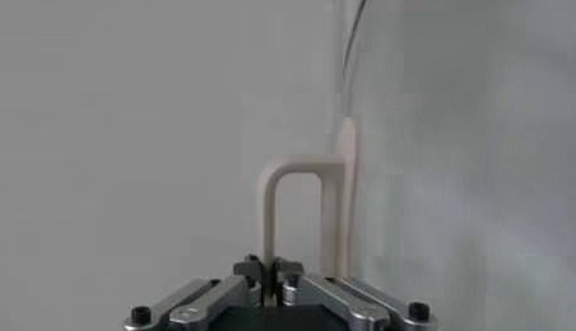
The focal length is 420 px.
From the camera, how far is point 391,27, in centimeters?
around 37.0 centimeters

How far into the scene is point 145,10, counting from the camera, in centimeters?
around 50.5 centimeters

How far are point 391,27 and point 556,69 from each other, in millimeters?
around 204 millimeters

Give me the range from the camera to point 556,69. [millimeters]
around 183 millimeters

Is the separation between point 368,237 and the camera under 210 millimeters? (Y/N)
N

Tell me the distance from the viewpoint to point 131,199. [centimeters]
around 55.9 centimeters

